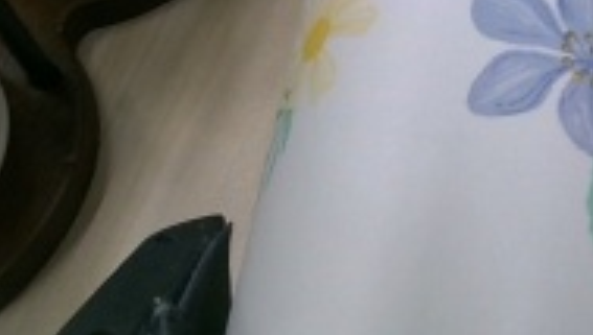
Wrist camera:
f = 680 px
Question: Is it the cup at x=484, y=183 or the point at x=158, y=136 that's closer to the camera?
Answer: the cup at x=484, y=183

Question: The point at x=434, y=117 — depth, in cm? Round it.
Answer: about 6 centimeters

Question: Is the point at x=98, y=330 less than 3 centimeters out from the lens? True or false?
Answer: false

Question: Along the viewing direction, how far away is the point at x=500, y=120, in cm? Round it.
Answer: about 6 centimeters

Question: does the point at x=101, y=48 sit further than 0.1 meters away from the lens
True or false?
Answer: true

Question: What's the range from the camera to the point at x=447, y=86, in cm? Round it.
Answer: about 6 centimeters

